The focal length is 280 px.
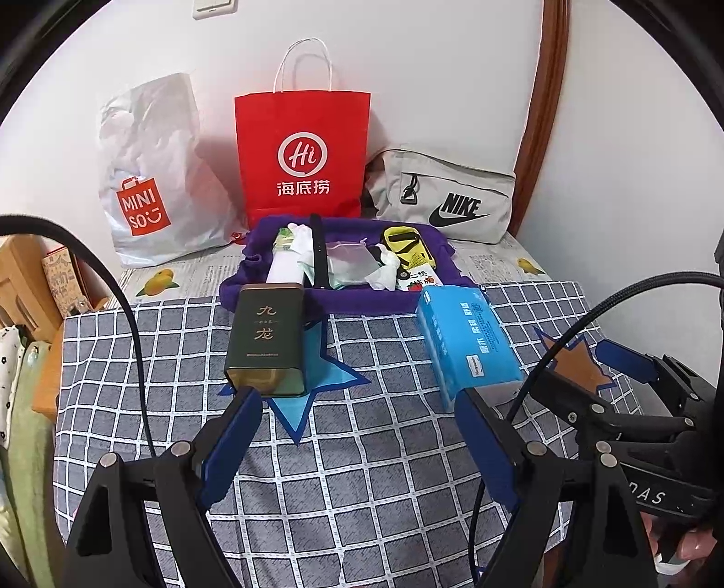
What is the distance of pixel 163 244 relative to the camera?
0.389m

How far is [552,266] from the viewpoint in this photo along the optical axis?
2.168 ft

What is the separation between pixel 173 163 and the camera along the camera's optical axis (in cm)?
31.4

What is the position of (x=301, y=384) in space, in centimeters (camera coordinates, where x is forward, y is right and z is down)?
(27.1, -6.2, 9.1)

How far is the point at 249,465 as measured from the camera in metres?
0.217

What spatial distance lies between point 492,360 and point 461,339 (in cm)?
4.3

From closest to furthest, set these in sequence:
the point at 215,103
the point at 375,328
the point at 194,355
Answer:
the point at 194,355, the point at 375,328, the point at 215,103

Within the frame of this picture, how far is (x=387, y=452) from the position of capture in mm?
248

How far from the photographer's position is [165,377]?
0.896 ft

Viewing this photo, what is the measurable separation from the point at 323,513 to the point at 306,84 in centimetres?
67.7

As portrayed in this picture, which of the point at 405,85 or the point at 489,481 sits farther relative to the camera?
the point at 405,85

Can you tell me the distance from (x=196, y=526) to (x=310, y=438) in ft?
0.752

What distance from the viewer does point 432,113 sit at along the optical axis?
1.793ft

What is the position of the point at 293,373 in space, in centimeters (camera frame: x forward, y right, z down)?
(25.5, -6.5, 7.5)

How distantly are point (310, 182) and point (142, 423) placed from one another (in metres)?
0.458

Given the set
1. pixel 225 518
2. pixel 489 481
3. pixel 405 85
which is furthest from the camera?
pixel 405 85

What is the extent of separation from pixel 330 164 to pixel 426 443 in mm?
452

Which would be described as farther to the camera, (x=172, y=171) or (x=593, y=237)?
(x=593, y=237)

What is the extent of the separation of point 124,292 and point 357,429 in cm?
45.1

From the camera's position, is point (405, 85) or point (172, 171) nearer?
point (172, 171)

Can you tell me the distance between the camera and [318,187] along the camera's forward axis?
0.488 metres

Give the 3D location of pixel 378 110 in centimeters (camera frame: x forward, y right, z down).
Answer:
(52.2, 3.8, -40.3)

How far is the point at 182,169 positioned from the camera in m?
0.328
